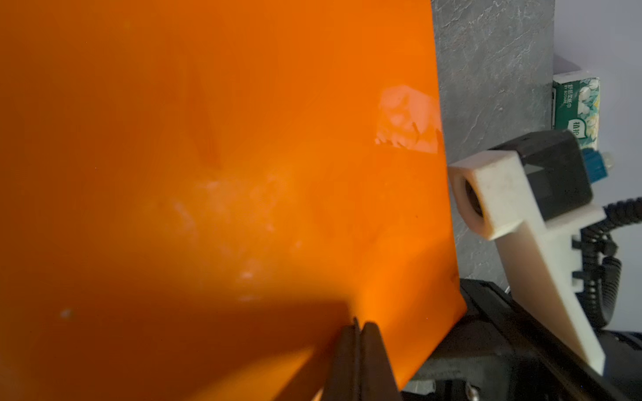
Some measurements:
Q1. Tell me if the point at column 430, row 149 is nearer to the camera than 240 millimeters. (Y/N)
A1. Y

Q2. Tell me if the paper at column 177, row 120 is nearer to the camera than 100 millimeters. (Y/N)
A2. Y

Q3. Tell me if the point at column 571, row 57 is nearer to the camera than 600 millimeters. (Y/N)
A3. Y

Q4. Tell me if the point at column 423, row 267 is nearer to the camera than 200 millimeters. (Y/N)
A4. Y

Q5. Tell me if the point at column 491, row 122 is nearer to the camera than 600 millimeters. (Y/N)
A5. Y

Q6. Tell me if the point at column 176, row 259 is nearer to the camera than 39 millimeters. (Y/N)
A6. N

